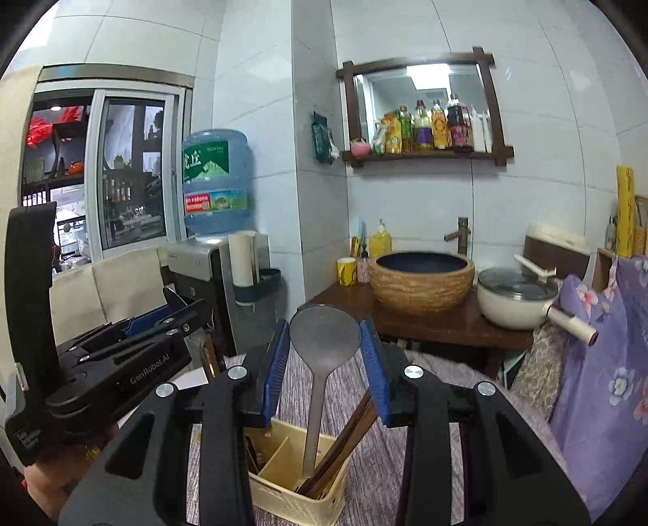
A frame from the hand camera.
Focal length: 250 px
The image puts point (332, 284) at a depth of 1.096 metres.
Point (124, 309) is at a depth of 0.720 metres.
In the real scene, point (332, 284) and point (149, 248) are separated by 0.802 metres, point to point.
Point (149, 248) appears at a camera distance of 0.823 metres.
Point (474, 206) lies at roughly 0.897 metres from the camera.
In this image, the depth of point (402, 211) is roughly 1.066 metres.
Along the camera's viewing axis, point (330, 109) is 0.986 metres out.
The z-distance from the camera to point (230, 101) is 0.908 metres.
